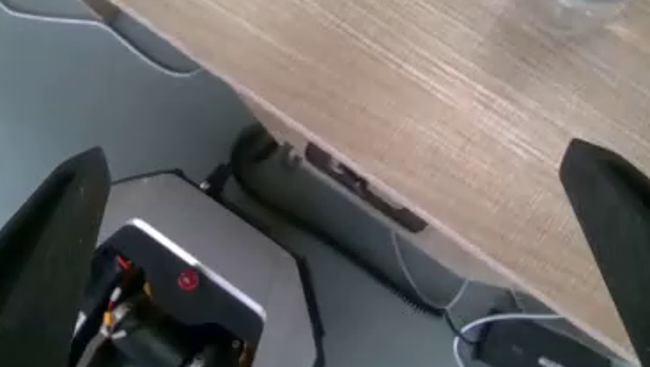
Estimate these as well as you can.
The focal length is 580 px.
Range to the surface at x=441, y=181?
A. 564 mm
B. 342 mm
B
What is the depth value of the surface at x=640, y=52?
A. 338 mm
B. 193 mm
A
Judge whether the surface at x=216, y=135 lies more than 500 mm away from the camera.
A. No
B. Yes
B
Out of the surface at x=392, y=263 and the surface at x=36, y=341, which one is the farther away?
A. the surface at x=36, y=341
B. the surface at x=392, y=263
B
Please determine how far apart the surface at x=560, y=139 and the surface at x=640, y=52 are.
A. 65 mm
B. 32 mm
A
